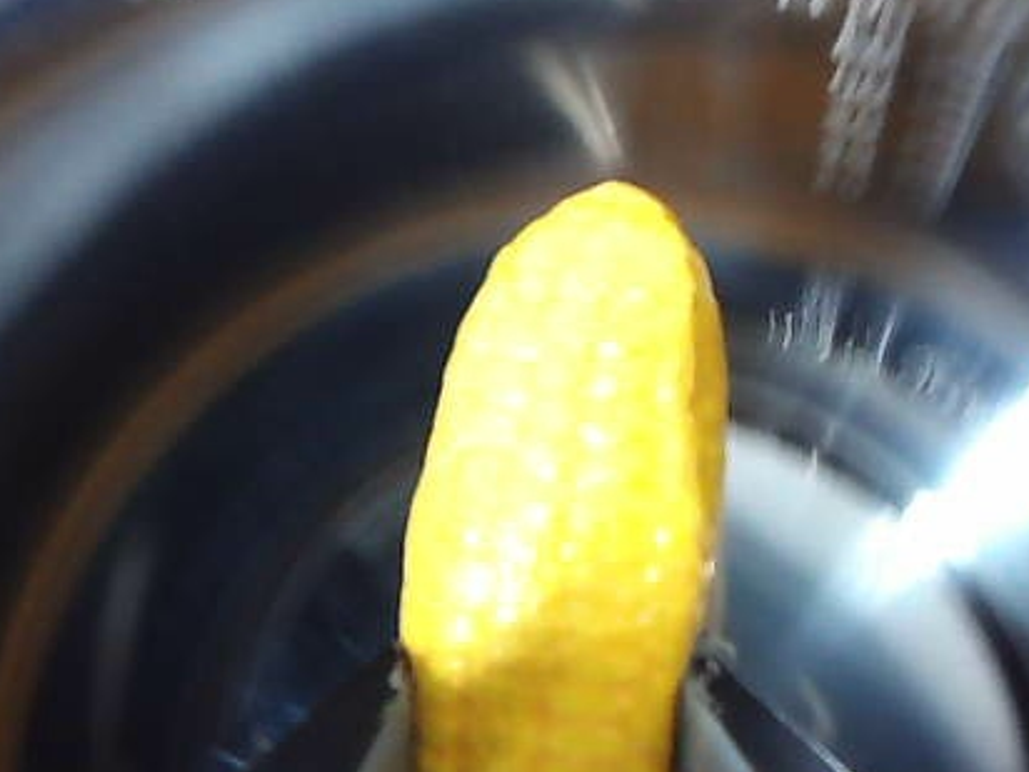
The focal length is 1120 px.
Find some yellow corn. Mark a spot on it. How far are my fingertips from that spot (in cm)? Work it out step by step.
Where the fingertips would meet: at (556, 675), depth ≈ 13.4 cm
Yellow corn: at (568, 498), depth ≈ 11.3 cm
Ahead = object depth - fingertip depth = 11.3 - 13.4 = -2.1 cm
Right of the fingertips ≈ 0.1 cm
Down from the fingertips ≈ -2.2 cm
Total distance = √(ahead² + right² + down²) = √((-2.1)² + 0.1² + (-2.2)²) = 3.0 cm
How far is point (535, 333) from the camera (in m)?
0.120
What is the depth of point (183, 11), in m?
0.152
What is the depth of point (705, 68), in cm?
15.2
